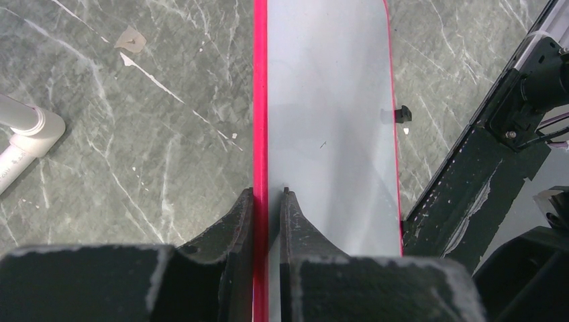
| additional distance the surface at (x=178, y=209) beyond the surface at (x=292, y=157) | 19 centimetres |
| depth to the surface at (x=549, y=176) | 45 centimetres |
| the surface at (x=292, y=157) to the surface at (x=68, y=223) dist | 31 centimetres |
| real distance the surface at (x=486, y=142) to the surface at (x=178, y=209) | 45 centimetres |
| the surface at (x=486, y=142) distance to camera | 44 centimetres |
| nearest pick (the surface at (x=68, y=223), the surface at (x=360, y=162)) | The surface at (x=360, y=162) |
| depth to the surface at (x=360, y=33) | 26 centimetres |
